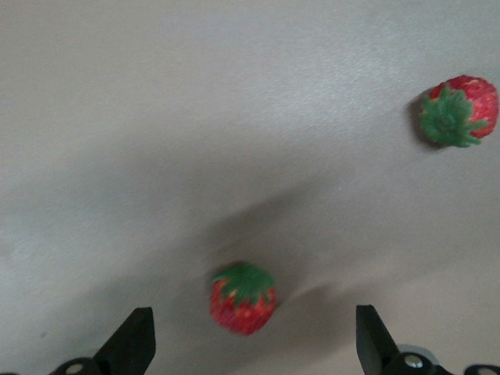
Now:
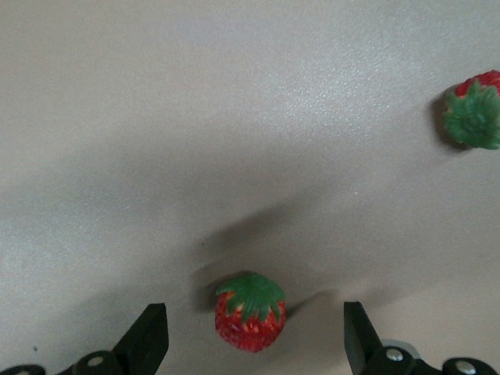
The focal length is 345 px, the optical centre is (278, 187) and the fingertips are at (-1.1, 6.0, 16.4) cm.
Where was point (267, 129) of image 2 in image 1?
[258, 129]
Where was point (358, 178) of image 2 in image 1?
[342, 174]
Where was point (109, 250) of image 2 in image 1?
[111, 242]
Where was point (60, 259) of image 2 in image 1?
[66, 252]
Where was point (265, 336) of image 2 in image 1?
[256, 320]
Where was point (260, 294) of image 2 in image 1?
[251, 282]
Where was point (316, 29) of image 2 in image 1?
[302, 37]
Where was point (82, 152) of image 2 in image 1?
[85, 152]
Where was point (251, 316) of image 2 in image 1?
[243, 302]
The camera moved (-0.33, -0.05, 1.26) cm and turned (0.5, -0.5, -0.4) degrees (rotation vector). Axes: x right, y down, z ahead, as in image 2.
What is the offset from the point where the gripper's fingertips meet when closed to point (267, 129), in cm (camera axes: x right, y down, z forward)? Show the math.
Same point in image 1: (258, 129)
Lens distortion: small
Without the rotation = (258, 129) rotated by (-0.5, 0.5, 0.4) degrees = (261, 132)
Parallax in x = 261 - 267 = -6 px, too small to triangulate
Estimated depth ≈ 15.4 cm
Right of the camera = (x - centre x) · depth / focal length = (267 - 278) · 15.4 / 345 = -0.5 cm
Down from the camera = (y - centre y) · depth / focal length = (129 - 187) · 15.4 / 345 = -2.6 cm
Offset = (right, down, depth) - fingertips = (-0.5, -2.6, 15.4) - (-1.1, 6.0, 16.4) = (0.6, -8.6, -1.0) cm
Would closing now pinch that exact spot? no
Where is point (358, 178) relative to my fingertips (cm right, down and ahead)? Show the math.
Same point in image 1: (342, 174)
Lens distortion: small
Without the rotation = (342, 174) rotated by (-0.5, 0.5, 0.4) degrees = (345, 177)
Parallax in x = 345 - 358 = -13 px
Pixels from centre = 345 - 278 = 67 px
Depth = (focal length · move right - pixels from centre · move ahead) / parallax = (345 · (-0.33) - 67 · 1.26) / (-13) = (-113.85 - 84.42) / (-13) = -198.27 / (-13) = 15.3 cm
Right of the camera = (x - centre x) · depth / focal length = (358 - 278) · 15.3 / 345 = 3.5 cm
Down from the camera = (y - centre y) · depth / focal length = (178 - 187) · 15.3 / 345 = -0.4 cm
Offset = (right, down, depth) - fingertips = (3.5, -0.4, 15.3) - (-1.1, 6.0, 16.4) = (4.6, -6.4, -1.1) cm
Would closing now pinch that exact spot? no
